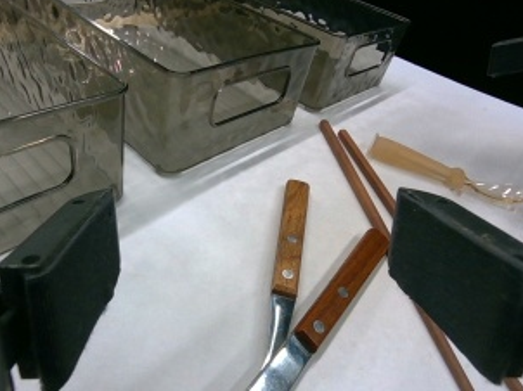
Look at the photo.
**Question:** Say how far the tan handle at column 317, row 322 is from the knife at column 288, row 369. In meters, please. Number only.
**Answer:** 0.027

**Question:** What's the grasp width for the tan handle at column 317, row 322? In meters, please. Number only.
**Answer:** 0.015

